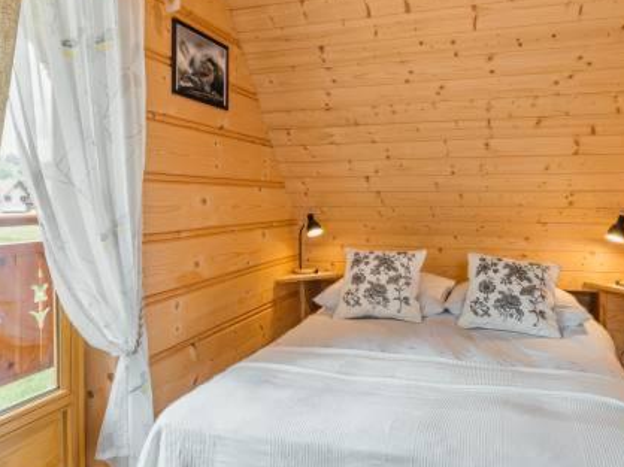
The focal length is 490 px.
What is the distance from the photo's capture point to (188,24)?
2.22 meters

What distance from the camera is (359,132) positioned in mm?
2897

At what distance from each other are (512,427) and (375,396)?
43 centimetres

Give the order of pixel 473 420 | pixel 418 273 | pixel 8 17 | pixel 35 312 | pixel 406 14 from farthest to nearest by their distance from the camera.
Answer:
pixel 418 273, pixel 406 14, pixel 35 312, pixel 473 420, pixel 8 17

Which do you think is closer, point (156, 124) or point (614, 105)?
point (156, 124)

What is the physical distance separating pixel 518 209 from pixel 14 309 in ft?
8.73

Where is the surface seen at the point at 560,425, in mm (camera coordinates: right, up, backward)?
(715, -551, -1394)

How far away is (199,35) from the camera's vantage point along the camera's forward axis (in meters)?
2.28

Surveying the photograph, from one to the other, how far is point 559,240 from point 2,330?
2.92 m

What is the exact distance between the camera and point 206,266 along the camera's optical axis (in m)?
2.42

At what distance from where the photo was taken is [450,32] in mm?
2345

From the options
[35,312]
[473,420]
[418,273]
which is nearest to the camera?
[473,420]

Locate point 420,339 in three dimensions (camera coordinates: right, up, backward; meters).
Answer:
(0.51, -0.49, -2.28)

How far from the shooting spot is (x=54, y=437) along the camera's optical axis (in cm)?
186

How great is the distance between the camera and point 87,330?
1.69m

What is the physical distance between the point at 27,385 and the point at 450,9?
7.73ft

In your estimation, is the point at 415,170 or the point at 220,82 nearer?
the point at 220,82

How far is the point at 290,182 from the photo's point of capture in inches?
130

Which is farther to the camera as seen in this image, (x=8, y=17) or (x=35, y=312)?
(x=35, y=312)

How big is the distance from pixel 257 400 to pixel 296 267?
196cm

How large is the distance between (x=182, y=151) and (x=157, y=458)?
49.9 inches

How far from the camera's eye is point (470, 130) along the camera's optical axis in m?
2.71

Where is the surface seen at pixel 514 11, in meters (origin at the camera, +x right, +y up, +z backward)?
(0.94, 1.03, -2.19)
